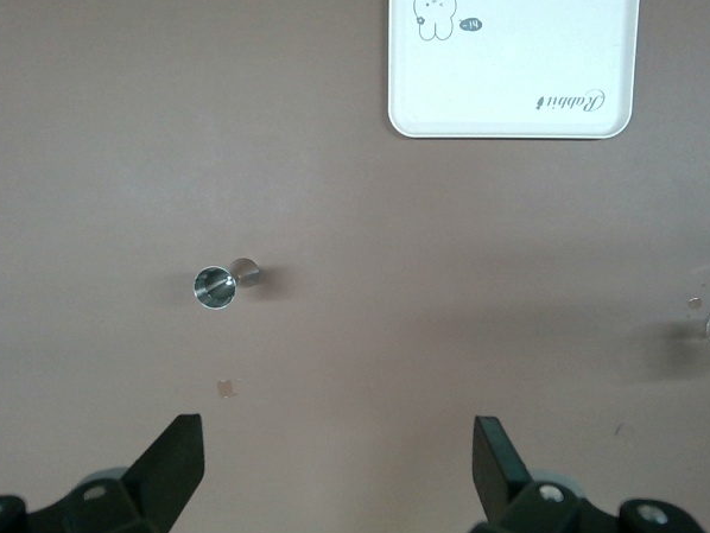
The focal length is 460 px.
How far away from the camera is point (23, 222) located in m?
0.623

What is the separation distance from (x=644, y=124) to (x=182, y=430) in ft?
2.145

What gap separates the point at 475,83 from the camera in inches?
22.78

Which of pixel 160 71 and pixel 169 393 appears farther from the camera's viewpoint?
pixel 169 393

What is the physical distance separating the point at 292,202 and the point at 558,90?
369 mm

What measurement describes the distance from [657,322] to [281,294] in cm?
51.0

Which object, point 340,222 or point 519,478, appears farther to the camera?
point 340,222

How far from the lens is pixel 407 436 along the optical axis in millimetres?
639

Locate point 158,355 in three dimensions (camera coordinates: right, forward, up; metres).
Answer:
(-0.271, 0.638, -0.123)

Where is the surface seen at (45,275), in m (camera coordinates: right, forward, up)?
(-0.420, 0.630, -0.013)

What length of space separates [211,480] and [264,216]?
0.384m

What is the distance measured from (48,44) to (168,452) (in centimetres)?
66.8

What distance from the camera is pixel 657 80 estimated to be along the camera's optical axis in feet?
1.878

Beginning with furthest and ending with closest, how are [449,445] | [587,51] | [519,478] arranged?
1. [449,445]
2. [587,51]
3. [519,478]

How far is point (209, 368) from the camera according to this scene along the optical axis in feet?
2.094

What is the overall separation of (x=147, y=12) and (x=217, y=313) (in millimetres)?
395

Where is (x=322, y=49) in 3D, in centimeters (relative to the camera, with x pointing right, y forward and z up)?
(-4.1, 58.3, 27.5)

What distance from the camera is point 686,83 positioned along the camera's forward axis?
0.572 meters

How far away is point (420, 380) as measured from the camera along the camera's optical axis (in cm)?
63.0

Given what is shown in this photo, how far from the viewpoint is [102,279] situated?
62.8cm

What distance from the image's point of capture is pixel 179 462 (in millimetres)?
135

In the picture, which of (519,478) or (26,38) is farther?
(26,38)

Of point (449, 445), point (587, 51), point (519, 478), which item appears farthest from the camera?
point (449, 445)
